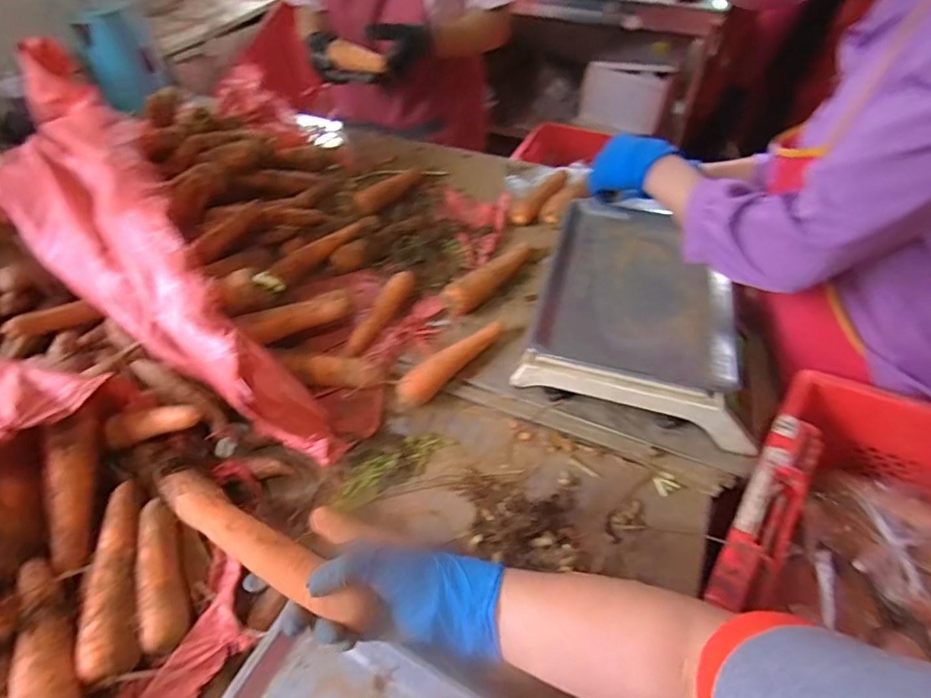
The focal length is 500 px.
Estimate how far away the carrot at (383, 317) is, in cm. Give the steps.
Edge pixels: (411, 271), (349, 356)
True size ≈ 16.3 cm
Size in pixels = √((411 - 349)² + (356 - 271)²) = 105 px
Distance from the camera = focal length × true size / size in pixels = 500 × 16.3 / 105 = 77.6 cm
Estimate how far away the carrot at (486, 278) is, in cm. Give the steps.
Edge pixels: (446, 305), (531, 253)
True size ≈ 16.5 cm
Size in pixels = √((531 - 446)² + (305 - 253)²) = 100 px
Distance from the camera = focal length × true size / size in pixels = 500 × 16.5 / 100 = 82.5 cm
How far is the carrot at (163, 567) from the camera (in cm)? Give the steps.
Edge pixels: (158, 497), (164, 654)
True size ≈ 16.7 cm
Size in pixels = √((164 - 158)² + (654 - 497)²) = 157 px
Distance from the camera = focal length × true size / size in pixels = 500 × 16.7 / 157 = 53.2 cm
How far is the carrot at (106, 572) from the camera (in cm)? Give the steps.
Edge pixels: (117, 486), (117, 676)
True size ≈ 20.1 cm
Size in pixels = 676 - 486 = 190 px
Distance from the camera = focal length × true size / size in pixels = 500 × 20.1 / 190 = 52.9 cm
